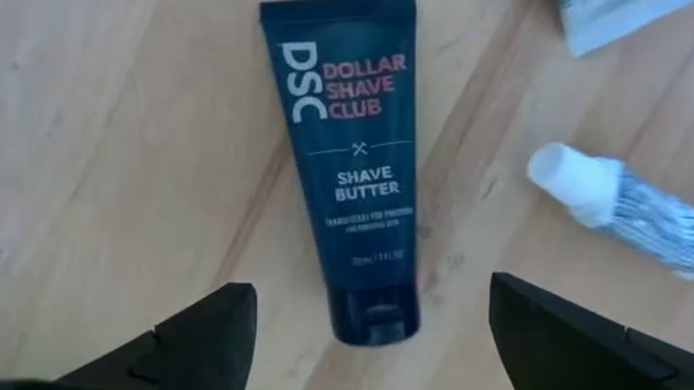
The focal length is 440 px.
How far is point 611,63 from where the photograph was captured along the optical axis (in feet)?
0.514

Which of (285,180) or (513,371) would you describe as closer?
(513,371)

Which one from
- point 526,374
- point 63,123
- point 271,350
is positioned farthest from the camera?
point 271,350

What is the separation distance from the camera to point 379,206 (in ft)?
0.412

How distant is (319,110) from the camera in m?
0.126

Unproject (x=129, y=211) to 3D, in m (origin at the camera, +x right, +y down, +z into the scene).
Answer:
(-0.067, 0.005, 0.132)

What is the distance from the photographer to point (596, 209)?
14.5 cm

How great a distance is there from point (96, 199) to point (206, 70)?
0.052 metres

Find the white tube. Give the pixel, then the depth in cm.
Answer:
(640, 209), 14.8 cm

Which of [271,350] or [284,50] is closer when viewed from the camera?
[284,50]

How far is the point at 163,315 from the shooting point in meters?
0.142

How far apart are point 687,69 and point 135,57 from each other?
0.621ft

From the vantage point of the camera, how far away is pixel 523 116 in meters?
0.154

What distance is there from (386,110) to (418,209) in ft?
0.133

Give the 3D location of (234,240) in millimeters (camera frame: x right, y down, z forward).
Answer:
(-37, 15, 141)

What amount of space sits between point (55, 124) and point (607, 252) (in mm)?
200

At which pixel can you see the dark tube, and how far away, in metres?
[351,155], 0.126 metres

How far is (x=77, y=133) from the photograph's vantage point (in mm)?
124

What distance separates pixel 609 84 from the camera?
0.158 meters
